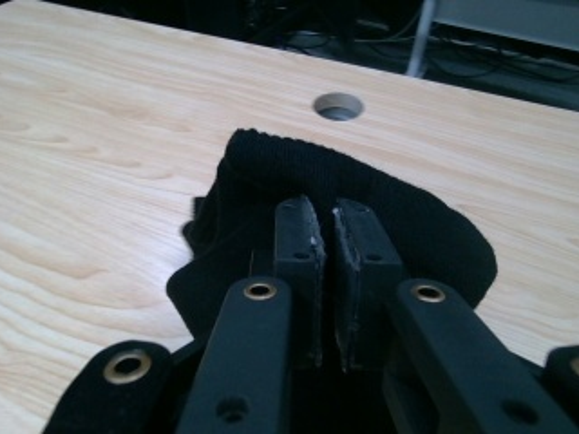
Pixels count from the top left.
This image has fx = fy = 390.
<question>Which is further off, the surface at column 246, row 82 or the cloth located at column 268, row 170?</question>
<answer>surface at column 246, row 82</answer>
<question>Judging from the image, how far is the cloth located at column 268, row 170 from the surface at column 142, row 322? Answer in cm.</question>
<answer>15.4</answer>
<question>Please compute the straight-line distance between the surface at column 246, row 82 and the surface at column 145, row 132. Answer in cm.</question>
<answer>12.3</answer>
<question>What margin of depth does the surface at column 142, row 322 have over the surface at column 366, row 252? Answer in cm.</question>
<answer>15.5</answer>
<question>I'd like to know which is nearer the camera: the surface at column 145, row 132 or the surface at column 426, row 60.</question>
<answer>surface at column 145, row 132</answer>
